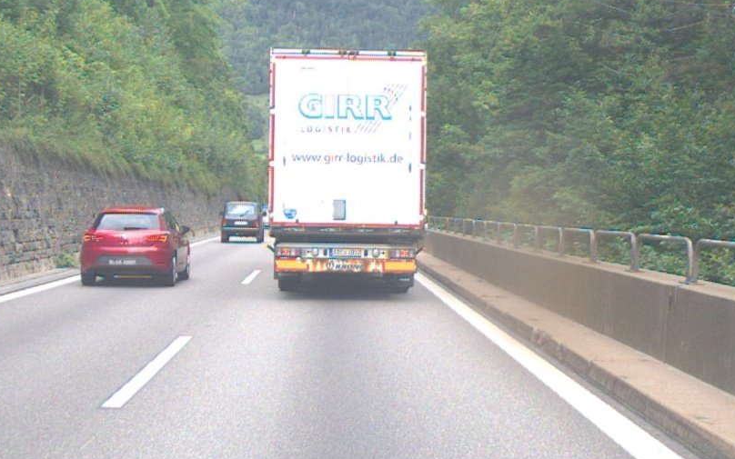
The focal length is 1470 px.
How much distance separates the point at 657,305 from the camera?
1411 centimetres

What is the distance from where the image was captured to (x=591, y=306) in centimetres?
1748

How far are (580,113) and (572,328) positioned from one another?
35.3m

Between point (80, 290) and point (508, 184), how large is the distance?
49407mm

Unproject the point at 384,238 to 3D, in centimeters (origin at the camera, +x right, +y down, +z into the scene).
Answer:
(29, 14, 2477)

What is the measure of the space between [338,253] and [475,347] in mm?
7771

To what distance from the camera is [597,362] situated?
1340 centimetres

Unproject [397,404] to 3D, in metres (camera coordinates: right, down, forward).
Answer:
(0.23, 1.29, 11.41)

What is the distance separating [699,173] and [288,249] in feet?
48.2

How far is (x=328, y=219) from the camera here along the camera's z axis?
915 inches

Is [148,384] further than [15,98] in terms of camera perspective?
No

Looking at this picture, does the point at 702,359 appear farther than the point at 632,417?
Yes

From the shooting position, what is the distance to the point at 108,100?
4856 centimetres

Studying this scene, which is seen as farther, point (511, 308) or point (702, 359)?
point (511, 308)

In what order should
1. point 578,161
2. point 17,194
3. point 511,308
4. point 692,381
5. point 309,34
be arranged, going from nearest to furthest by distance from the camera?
1. point 692,381
2. point 511,308
3. point 309,34
4. point 17,194
5. point 578,161

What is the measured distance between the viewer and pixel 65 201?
117 feet

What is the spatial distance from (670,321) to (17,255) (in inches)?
725

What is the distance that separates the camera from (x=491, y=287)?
25123mm

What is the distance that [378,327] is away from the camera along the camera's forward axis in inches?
726

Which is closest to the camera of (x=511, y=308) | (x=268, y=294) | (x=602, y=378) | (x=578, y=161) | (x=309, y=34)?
(x=602, y=378)

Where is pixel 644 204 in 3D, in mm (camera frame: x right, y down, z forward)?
(7726, -655, 40939)

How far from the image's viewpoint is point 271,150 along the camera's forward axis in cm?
2281

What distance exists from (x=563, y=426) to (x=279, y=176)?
1328cm
